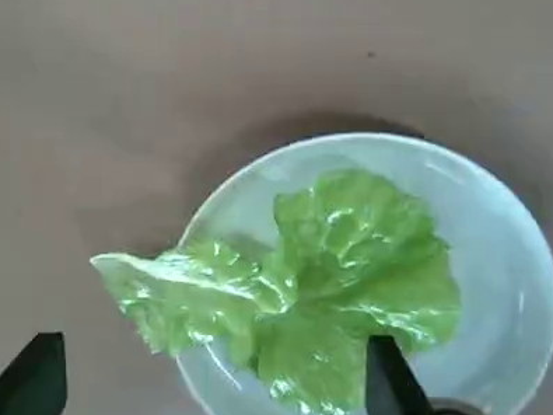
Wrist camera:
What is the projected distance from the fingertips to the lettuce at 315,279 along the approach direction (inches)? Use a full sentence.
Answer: The forward offset of the lettuce at 315,279 from the gripper's fingertips along the gripper's pointing direction is 4 in.
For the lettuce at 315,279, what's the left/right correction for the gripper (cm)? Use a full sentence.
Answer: The arm's lateral step to align the jaws with the lettuce at 315,279 is 4 cm to the right.
